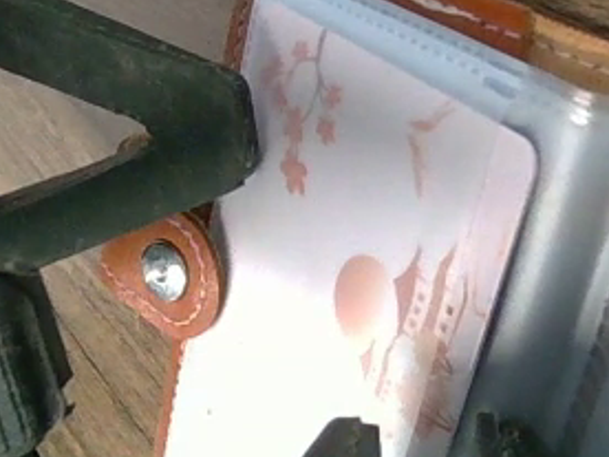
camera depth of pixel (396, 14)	3.9 inches
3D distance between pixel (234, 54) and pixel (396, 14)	1.4 inches
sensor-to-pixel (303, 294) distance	4.7 inches
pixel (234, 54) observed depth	5.1 inches
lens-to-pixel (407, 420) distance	4.1 inches
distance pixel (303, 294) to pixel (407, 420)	0.9 inches
